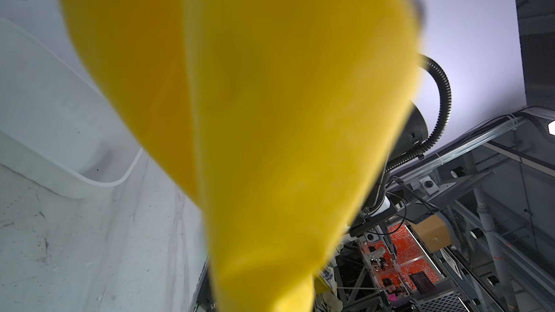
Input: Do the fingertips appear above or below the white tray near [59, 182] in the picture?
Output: Below.
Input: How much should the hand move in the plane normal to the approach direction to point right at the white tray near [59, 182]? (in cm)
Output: Left by 29.4 centimetres / down by 6.3 centimetres.
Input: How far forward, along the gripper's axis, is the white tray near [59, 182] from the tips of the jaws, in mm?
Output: Around 195 millimetres.
